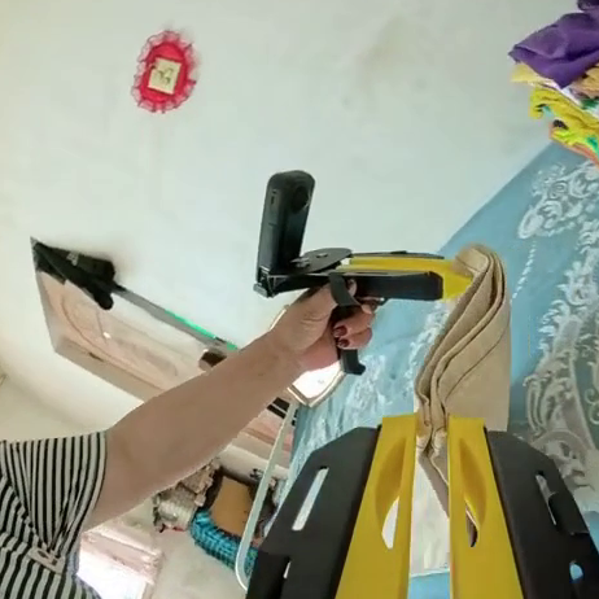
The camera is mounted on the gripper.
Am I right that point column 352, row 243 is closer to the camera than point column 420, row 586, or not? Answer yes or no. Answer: No.
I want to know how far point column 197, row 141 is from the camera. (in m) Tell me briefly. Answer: Maybe 1.33 m.
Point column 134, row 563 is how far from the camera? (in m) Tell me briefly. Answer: I'd estimate 2.89 m.
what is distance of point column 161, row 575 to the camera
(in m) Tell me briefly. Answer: Roughly 2.92 m from the viewpoint.
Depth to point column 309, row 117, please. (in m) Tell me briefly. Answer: I'd say 1.19 m.
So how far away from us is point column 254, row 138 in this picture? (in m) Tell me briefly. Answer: Roughly 1.27 m from the viewpoint.
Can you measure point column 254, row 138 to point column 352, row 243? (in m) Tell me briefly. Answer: approx 0.52 m
